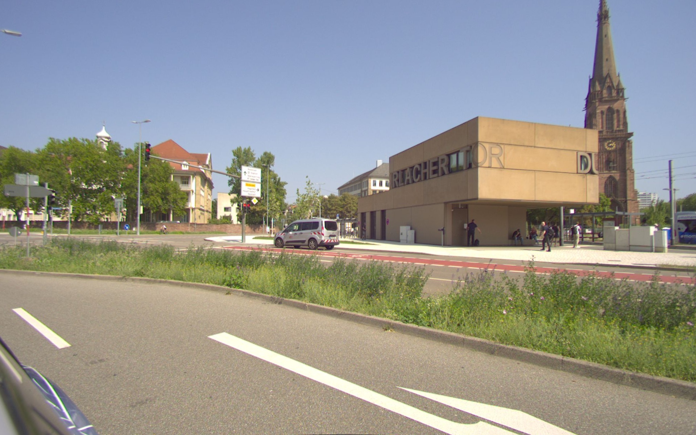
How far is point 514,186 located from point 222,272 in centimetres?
1841

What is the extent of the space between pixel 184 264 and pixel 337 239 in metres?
13.1

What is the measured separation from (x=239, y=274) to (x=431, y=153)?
2023 cm

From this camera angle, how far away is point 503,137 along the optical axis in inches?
840

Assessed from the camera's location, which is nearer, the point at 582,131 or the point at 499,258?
the point at 499,258

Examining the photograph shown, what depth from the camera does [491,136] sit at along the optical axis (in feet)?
69.1

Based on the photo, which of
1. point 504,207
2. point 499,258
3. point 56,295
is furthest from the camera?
point 504,207

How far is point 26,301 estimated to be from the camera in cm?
704

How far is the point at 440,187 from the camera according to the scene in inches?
975

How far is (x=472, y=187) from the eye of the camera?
2137 centimetres

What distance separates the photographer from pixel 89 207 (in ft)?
244

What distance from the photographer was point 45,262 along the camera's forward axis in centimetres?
1130

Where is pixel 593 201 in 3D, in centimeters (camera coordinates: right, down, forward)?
(1604, -92, 2312)

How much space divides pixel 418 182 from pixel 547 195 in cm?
894

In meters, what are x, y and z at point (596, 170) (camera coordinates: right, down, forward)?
(16.31, -2.84, 23.25)

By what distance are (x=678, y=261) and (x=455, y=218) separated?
11.4m

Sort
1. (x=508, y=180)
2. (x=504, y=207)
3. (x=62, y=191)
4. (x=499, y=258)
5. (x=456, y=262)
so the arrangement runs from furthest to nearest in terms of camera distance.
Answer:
1. (x=62, y=191)
2. (x=504, y=207)
3. (x=508, y=180)
4. (x=499, y=258)
5. (x=456, y=262)

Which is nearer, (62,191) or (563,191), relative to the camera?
(563,191)

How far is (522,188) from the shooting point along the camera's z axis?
21.6 m

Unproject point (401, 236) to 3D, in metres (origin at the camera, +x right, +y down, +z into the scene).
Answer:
(4.78, 1.60, 29.19)

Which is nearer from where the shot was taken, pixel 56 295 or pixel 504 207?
pixel 56 295

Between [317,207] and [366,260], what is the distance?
17756mm

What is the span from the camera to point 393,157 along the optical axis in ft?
106
